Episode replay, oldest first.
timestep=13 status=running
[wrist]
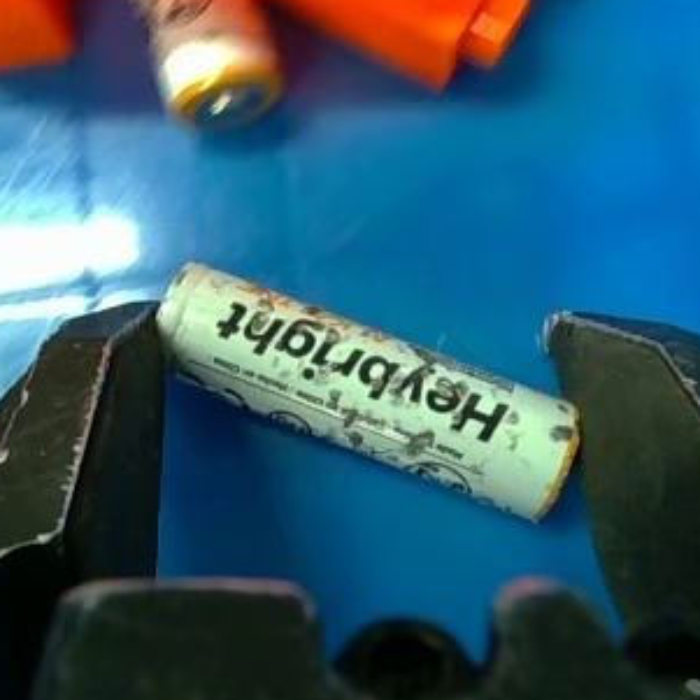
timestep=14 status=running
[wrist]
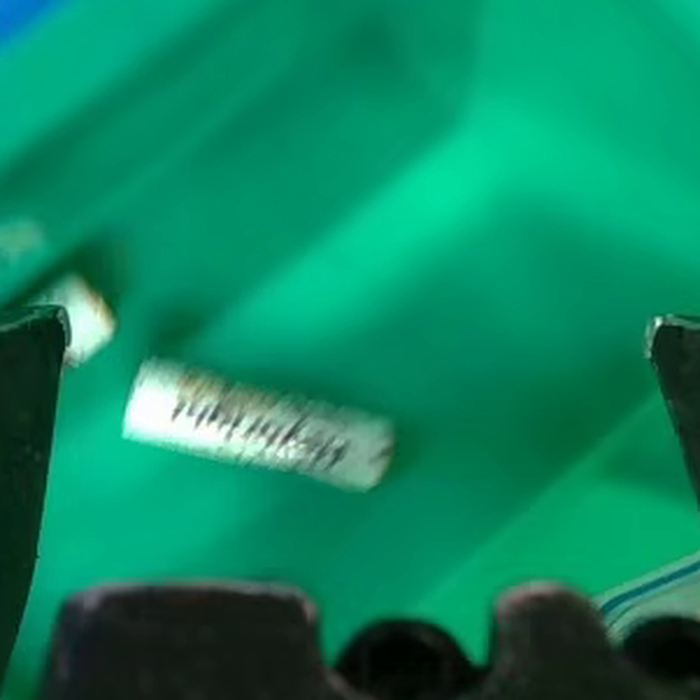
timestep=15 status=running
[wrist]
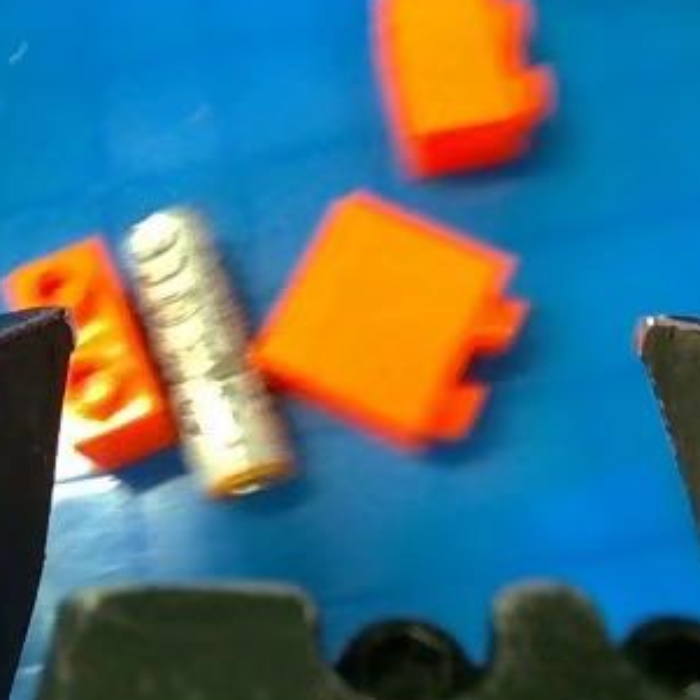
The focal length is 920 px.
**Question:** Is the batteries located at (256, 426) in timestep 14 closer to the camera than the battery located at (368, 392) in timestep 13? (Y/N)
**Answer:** N

